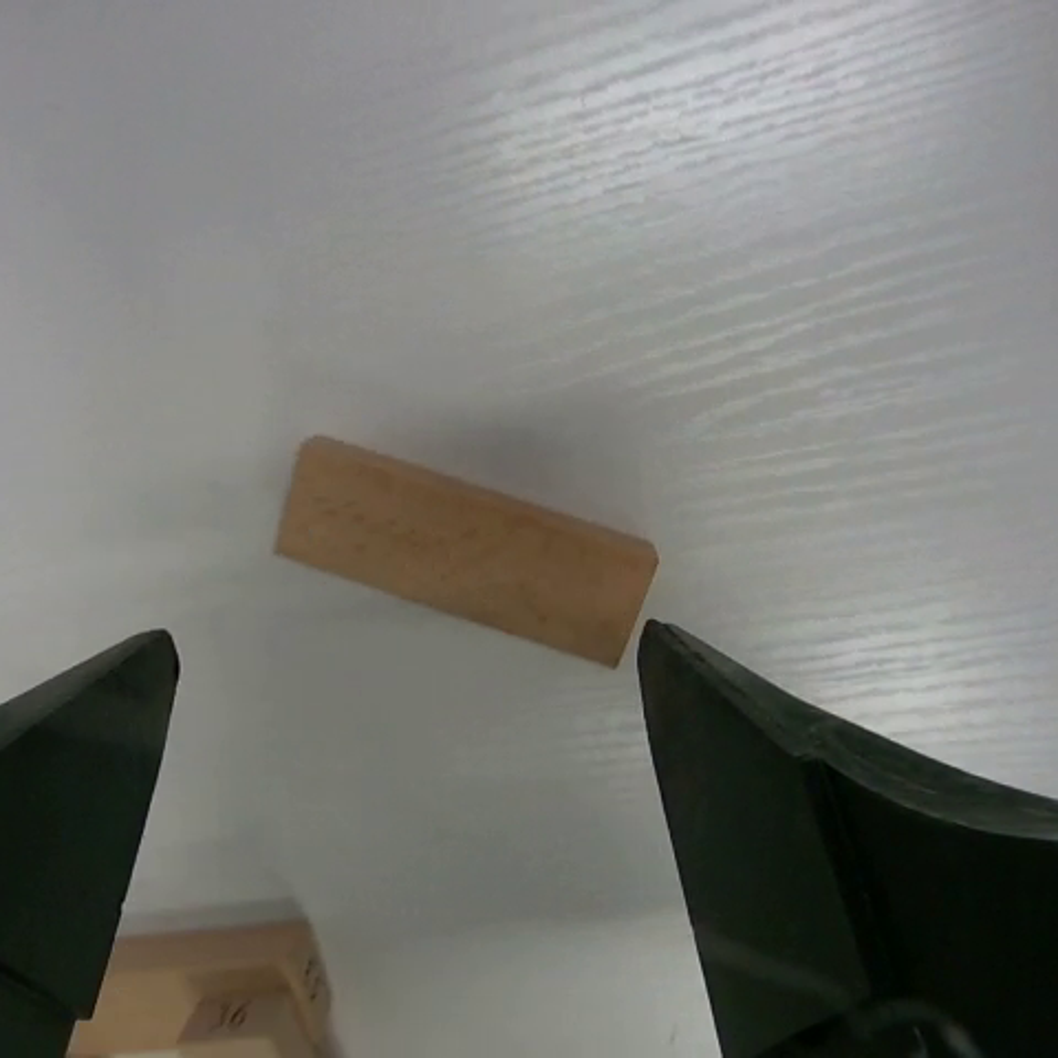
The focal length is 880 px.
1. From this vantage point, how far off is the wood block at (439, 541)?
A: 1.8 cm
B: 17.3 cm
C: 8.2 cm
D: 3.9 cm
B
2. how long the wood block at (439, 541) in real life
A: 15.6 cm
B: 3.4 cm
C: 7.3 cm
C
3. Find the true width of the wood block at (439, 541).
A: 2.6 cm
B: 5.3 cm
A
